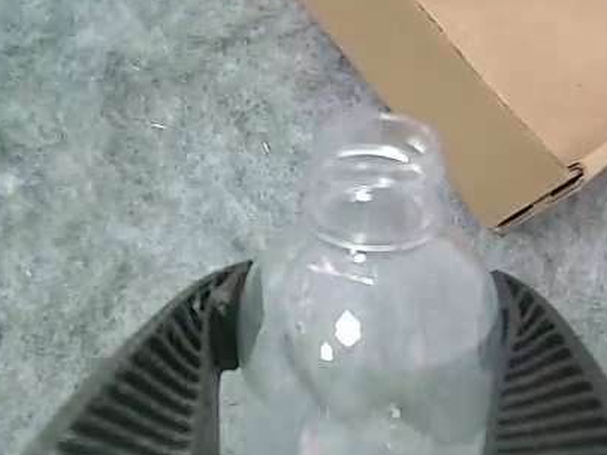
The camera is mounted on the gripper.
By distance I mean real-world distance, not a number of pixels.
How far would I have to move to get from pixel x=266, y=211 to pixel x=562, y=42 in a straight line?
About 12.8 centimeters.
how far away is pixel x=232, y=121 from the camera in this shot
Looks like 21.0 centimeters.
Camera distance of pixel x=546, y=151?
It's 16.2 centimeters away.
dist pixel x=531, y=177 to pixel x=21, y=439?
Straight line: 14.5 centimeters.
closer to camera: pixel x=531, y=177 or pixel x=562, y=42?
I'd say pixel x=531, y=177.
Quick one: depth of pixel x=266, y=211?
That's 20.4 centimeters.
